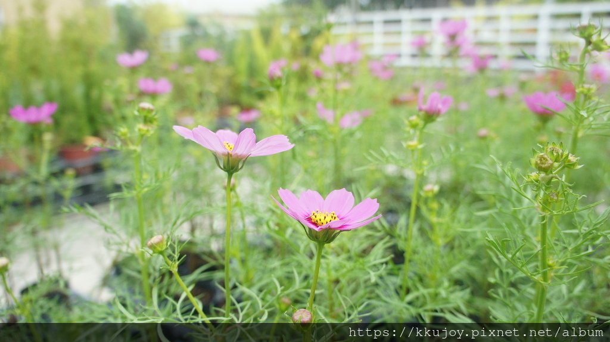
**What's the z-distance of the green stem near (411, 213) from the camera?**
That's 18.0 in.

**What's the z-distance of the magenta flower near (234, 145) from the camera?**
That's 13.9 in.

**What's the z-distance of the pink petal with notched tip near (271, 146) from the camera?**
That's 14.0 in.

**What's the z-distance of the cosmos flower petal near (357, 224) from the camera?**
That's 12.9 in.

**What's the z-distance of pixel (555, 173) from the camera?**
That's 13.8 in.

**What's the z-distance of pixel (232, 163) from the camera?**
That's 13.9 in.

